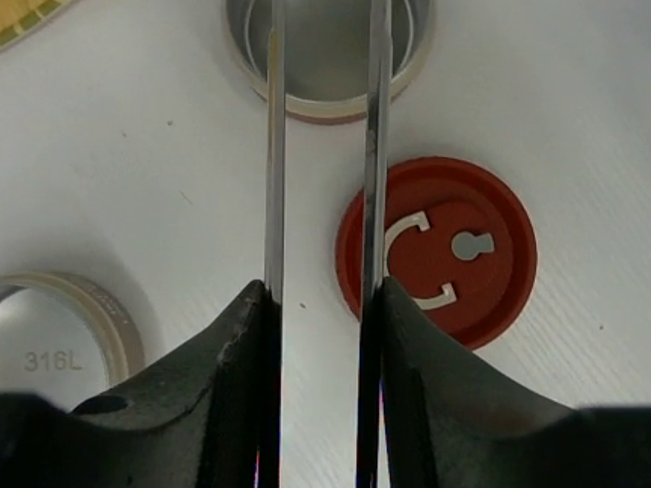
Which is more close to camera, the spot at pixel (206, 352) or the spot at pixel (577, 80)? spot at pixel (206, 352)
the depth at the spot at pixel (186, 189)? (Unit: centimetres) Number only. 36.0
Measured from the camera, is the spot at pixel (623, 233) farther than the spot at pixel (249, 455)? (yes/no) yes
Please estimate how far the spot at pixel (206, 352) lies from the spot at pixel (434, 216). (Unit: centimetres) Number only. 25.9
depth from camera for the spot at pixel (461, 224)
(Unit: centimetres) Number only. 34.0
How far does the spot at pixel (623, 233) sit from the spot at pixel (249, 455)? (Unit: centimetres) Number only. 32.1
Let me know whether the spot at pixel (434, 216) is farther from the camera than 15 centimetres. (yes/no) yes
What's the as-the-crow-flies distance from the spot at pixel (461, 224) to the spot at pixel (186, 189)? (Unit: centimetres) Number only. 16.5
